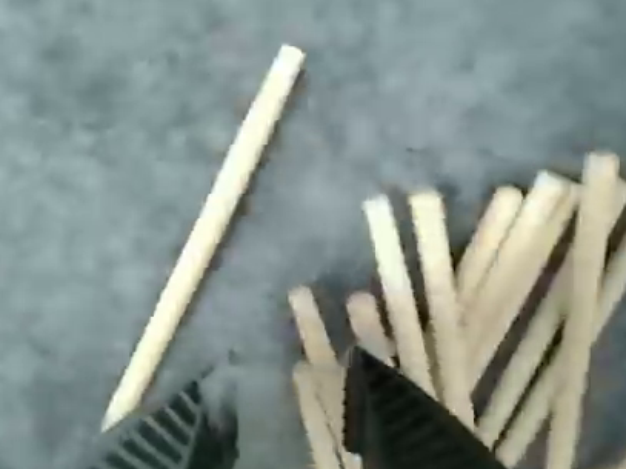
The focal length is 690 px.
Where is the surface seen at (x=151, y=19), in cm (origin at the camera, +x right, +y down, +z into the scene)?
(-2.9, -3.9, 12.7)

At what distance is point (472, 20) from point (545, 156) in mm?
32

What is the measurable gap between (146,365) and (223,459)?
40 millimetres

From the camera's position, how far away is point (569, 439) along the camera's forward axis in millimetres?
167

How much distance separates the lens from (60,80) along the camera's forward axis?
129mm

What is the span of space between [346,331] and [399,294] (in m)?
0.019

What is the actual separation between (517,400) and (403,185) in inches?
2.47

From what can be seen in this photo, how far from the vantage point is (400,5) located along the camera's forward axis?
0.132 meters

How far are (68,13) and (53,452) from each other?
99 mm

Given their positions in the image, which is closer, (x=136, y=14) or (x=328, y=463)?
(x=136, y=14)

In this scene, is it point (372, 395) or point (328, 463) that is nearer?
point (372, 395)

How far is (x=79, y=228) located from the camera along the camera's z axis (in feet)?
0.458

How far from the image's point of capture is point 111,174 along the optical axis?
0.448ft

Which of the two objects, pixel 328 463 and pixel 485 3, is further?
pixel 328 463

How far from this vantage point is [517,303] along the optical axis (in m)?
0.152

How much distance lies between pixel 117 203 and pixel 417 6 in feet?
0.226

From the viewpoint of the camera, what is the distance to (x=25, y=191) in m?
0.136

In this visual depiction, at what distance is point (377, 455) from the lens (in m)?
0.104

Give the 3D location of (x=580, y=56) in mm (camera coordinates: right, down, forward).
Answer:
(52, -34, 140)

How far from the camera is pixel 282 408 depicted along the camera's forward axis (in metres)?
0.162

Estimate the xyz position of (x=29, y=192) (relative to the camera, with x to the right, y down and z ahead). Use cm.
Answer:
(-5.6, -0.8, 13.6)
